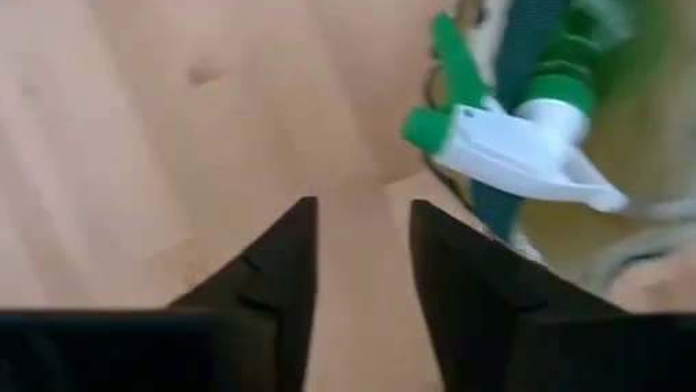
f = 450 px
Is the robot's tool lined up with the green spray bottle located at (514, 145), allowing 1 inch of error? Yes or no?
no
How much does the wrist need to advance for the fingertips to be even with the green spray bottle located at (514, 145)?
56 millimeters
